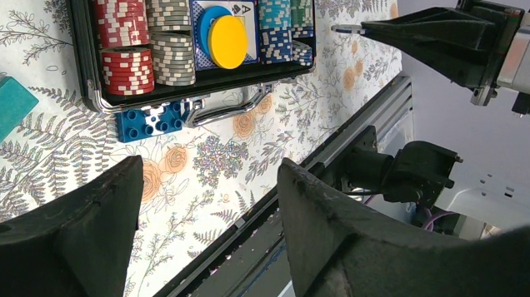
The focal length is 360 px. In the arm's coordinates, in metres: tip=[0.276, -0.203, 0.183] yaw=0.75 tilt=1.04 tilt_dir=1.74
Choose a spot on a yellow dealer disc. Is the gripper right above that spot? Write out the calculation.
Yellow dealer disc: at (227, 42)
Spot straight below the gripper: (55, 131)
Offset right in the image ~ 0.144 m
Offset up in the image ~ 0.078 m
Image right, in the arm's axes = (cos(yaw), sin(yaw)) = (cos(0.75), sin(0.75)) = (0.732, 0.682)
Image up, in the arm's axes = (-sin(yaw), cos(yaw)) = (-0.682, 0.732)
Move = offset right * image right + offset up * image up = 0.144 * (0.732, 0.682) + 0.078 * (-0.682, 0.732) = (0.052, 0.155) m
Goal = tip + move = (0.276, -0.203) + (0.052, 0.155) = (0.328, -0.048) m
Distance to move = sqrt(0.052**2 + 0.155**2) = 0.163 m
Lined up (within 0.02 m)? 0.163 >= 0.02, so no
